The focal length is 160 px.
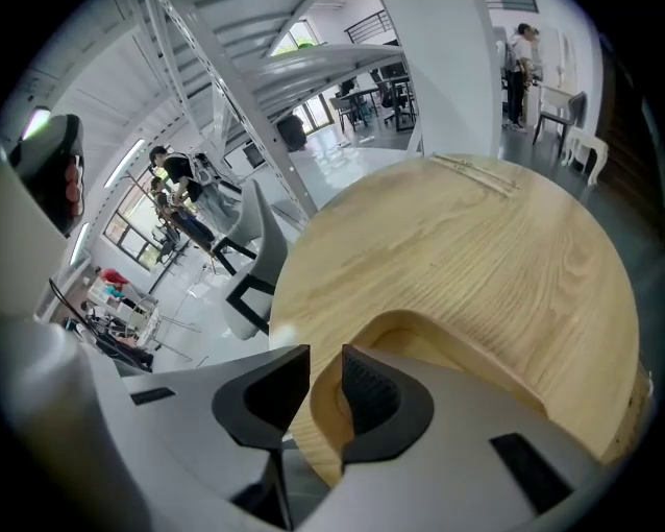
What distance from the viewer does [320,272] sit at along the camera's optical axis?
0.230m

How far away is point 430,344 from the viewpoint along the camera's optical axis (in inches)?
4.99

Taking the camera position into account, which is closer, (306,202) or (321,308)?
(321,308)

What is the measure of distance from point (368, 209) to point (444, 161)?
0.223 m

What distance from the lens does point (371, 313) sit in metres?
0.169

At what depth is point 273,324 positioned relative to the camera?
0.211 m

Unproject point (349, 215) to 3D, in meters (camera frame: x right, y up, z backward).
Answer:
(0.032, 0.093, -0.280)

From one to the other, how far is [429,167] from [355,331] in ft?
1.157

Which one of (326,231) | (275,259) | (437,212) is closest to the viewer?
(437,212)

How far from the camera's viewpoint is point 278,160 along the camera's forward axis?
245 millimetres

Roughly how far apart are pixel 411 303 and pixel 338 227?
0.174m

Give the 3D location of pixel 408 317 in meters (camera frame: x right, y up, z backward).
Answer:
(0.068, -0.047, -0.130)

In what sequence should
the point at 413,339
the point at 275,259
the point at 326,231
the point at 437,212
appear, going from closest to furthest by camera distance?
the point at 413,339 → the point at 437,212 → the point at 326,231 → the point at 275,259

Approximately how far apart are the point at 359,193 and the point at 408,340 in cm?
28.4

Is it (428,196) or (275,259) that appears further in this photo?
(275,259)

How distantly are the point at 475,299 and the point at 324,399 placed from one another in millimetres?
183

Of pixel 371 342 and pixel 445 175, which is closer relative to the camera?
pixel 371 342

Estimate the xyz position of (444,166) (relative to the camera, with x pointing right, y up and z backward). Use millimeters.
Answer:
(236, 210, -257)

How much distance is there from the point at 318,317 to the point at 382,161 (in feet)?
2.217

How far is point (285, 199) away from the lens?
67.3 centimetres

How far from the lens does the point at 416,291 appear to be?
16.2 cm

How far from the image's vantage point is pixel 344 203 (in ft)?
1.007

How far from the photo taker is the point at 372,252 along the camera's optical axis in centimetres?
21.4
